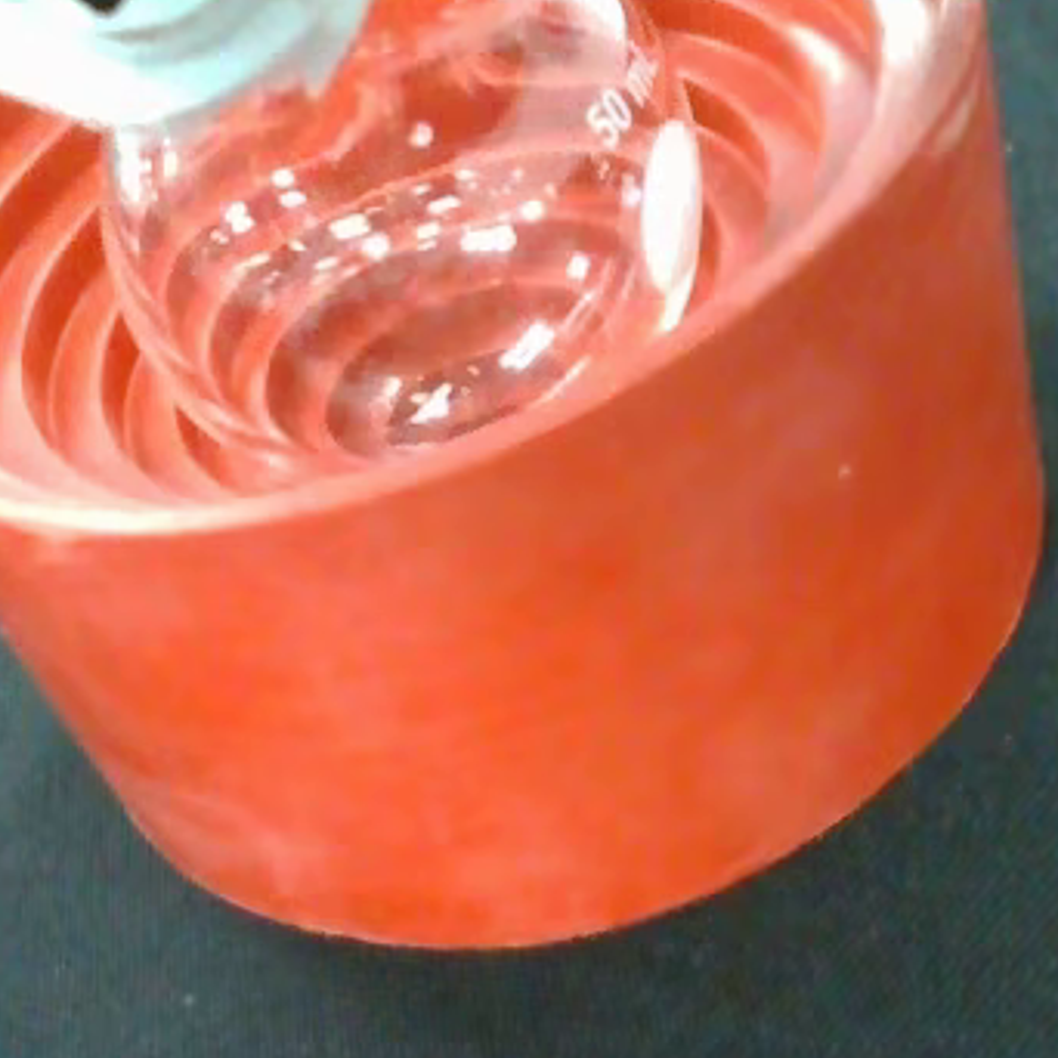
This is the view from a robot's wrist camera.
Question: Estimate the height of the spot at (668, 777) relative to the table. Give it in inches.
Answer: about 0.6 inches

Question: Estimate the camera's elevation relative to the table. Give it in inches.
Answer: about 4.8 inches

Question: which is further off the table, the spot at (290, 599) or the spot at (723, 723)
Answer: the spot at (290, 599)

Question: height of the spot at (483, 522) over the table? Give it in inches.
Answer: about 1.7 inches

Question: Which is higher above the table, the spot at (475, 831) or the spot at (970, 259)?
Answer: the spot at (970, 259)

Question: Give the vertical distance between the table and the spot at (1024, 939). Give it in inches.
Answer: about 0.0 inches

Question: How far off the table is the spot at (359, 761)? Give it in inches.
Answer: about 1.0 inches

